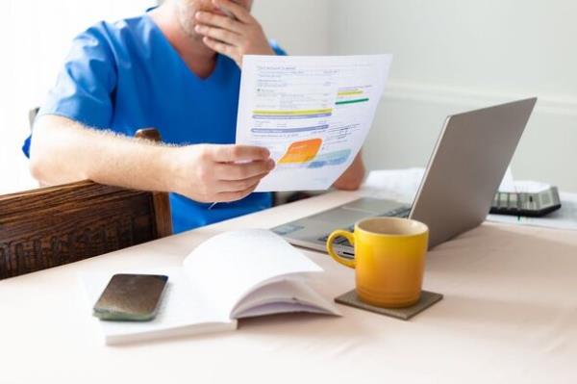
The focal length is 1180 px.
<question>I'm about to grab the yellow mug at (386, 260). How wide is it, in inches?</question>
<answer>4.2</answer>
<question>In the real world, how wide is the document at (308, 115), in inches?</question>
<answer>8.8</answer>
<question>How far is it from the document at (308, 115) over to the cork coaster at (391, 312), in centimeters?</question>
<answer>30.6</answer>
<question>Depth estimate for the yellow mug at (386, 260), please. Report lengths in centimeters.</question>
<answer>130.4</answer>
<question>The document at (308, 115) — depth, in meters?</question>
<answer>1.489</answer>
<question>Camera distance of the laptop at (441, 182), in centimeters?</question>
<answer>148.3</answer>
